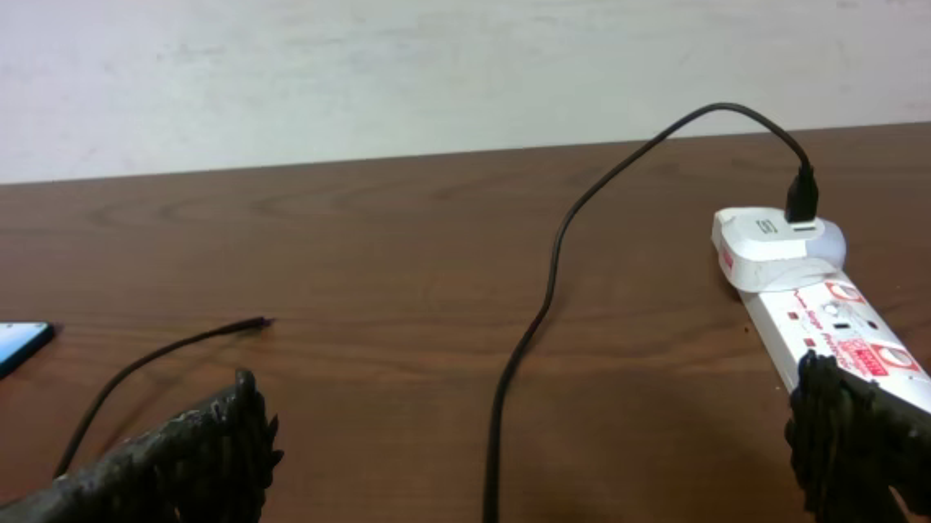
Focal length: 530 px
fingers to the adapter at column 771, row 241 how far
A: 569 mm
B: 1189 mm
C: 272 mm
C
